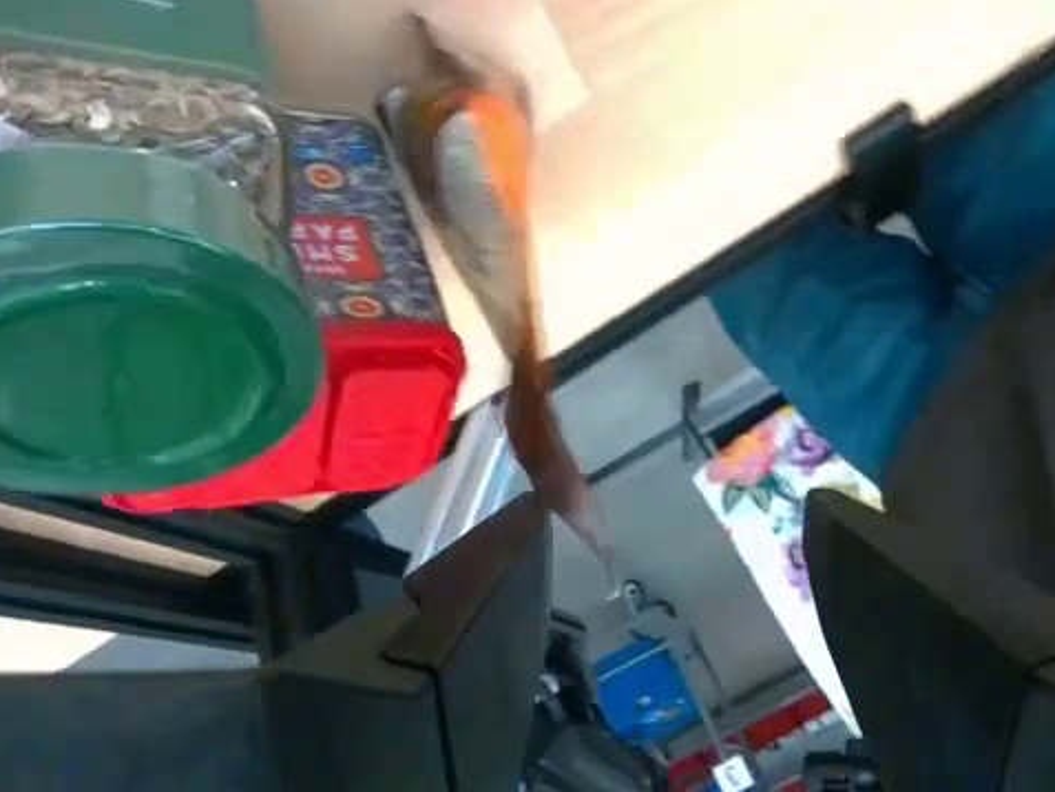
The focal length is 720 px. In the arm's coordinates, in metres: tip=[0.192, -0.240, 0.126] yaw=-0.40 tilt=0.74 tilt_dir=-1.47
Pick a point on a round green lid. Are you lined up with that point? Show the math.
Round green lid: at (107, 346)
Where the gripper would land if lowered straight down: (427, 69)
Offset right in the image ≈ -0.058 m
Offset up in the image ≈ 0.040 m (as if seen from straight overhead; perspective puts the point's pixel below the landing spot)
Image right, in the arm's axes = (cos(yaw), sin(yaw)) = (cos(-0.40), sin(-0.40)) = (0.921, -0.389)
Image up, in the arm's axes = (-sin(yaw), cos(yaw)) = (0.389, 0.921)
Move = offset right × image right + offset up × image up = -0.058 × (0.921, -0.389) + 0.040 × (0.389, 0.921) = (-0.038, 0.059) m
Target = tip + move = (0.192, -0.240) + (-0.038, 0.059) = (0.154, -0.181) m
Distance to move = √((-0.038)² + 0.059²) = 0.070 m
Lined up (within 0.02 m)? 0.070 ≥ 0.02, so no
